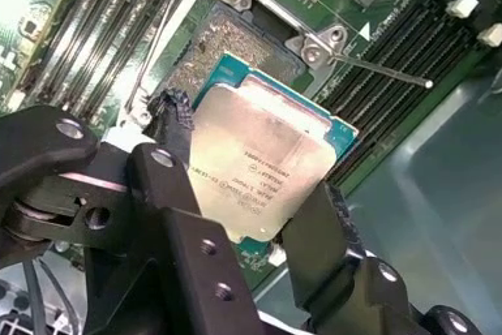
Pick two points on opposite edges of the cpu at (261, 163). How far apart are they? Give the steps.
True span ≈ 4.2 cm
Opposite edges: (193, 122), (309, 193)
Span in the image = √((309 − 193)² + (193 − 122)²) = 136 px
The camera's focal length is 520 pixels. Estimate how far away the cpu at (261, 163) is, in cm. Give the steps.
Distance = focal length × true span / span in the image = 520 × 4.2 / 136 = 16.1 cm
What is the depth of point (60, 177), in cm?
10.1
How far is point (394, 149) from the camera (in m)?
0.265
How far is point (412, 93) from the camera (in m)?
0.248
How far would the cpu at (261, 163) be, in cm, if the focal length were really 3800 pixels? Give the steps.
Distance = focal length × true span / span in the image = 3800 × 4.2 / 136 = 117.4 cm
